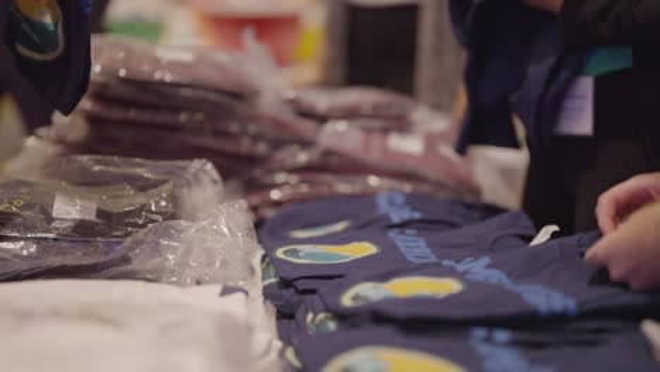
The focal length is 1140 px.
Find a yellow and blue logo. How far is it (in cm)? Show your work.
Position in the image: (401, 290)
Opposite edges: (341, 296), (463, 285)
Apparent size = √((463 − 341)² + (296 − 285)²) = 122 px
Actual size ≈ 14.7 cm
Depth = focal length × actual size ÷ apparent size = 1140 × 14.7 ÷ 122 = 137.4 cm
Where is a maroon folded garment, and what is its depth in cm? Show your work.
Position in the image: (169, 65)
Opposite edges: (92, 52), (257, 88)
Apparent size = √((257 − 92)² + (88 − 52)²) = 169 px
Actual size ≈ 30.3 cm
Depth = focal length × actual size ÷ apparent size = 1140 × 30.3 ÷ 169 = 204.4 cm
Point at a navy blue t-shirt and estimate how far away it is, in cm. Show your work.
Position in the image: (373, 214)
Opposite edges: (260, 228), (499, 209)
Apparent size = √((499 − 260)² + (228 − 209)²) = 240 px
Actual size ≈ 38.0 cm
Depth = focal length × actual size ÷ apparent size = 1140 × 38.0 ÷ 240 = 180.5 cm
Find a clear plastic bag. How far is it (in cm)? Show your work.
Position in the image: (116, 185)
Opposite edges: (9, 174), (220, 196)
Apparent size = √((220 − 9)² + (196 − 174)²) = 212 px
Actual size ≈ 30.5 cm
Depth = focal length × actual size ÷ apparent size = 1140 × 30.5 ÷ 212 = 164.0 cm
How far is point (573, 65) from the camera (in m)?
1.650
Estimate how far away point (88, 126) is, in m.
2.054
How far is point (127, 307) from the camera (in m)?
1.361
